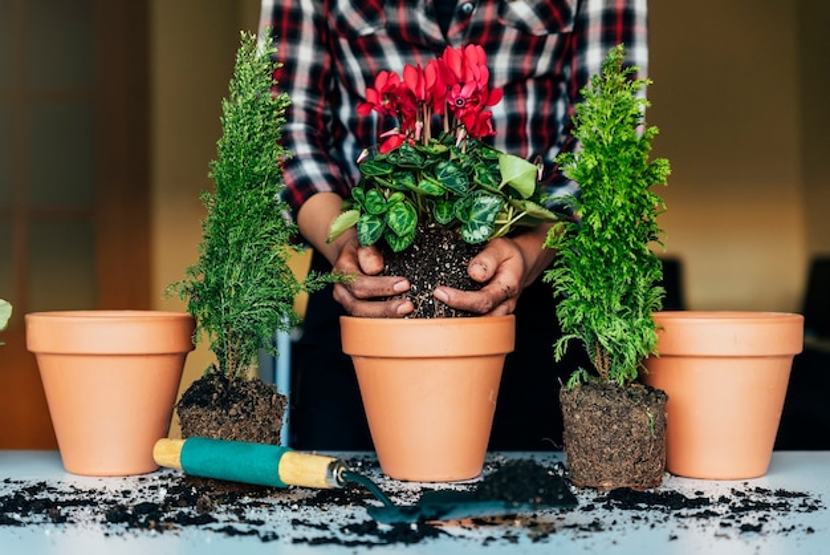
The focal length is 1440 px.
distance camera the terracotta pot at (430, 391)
The camera is 119 cm from the terracotta pot at (430, 391).
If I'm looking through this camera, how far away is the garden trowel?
Maybe 111 cm.
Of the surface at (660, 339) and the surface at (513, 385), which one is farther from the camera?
It's the surface at (513, 385).
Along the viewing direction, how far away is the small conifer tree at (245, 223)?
Estimated at 121 cm.
